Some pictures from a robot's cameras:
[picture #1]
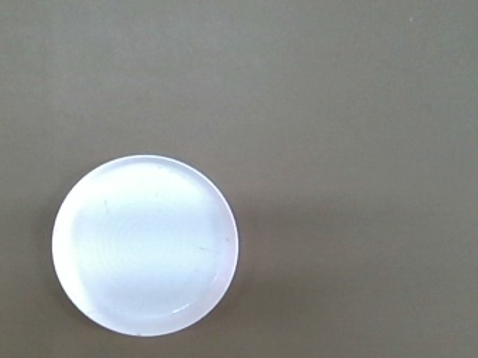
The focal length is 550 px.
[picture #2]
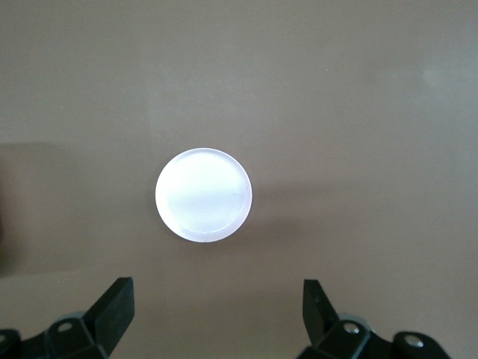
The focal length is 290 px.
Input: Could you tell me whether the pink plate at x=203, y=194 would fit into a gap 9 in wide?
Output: Yes.
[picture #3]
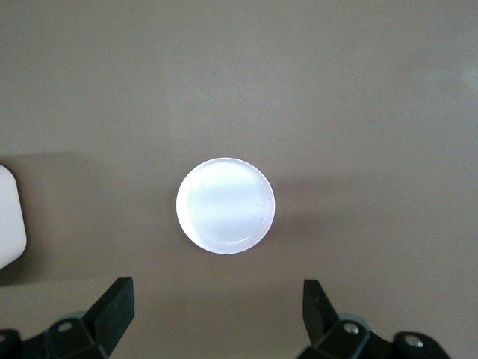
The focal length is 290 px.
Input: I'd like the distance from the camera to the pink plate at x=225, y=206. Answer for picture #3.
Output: The depth is 22.1 in.
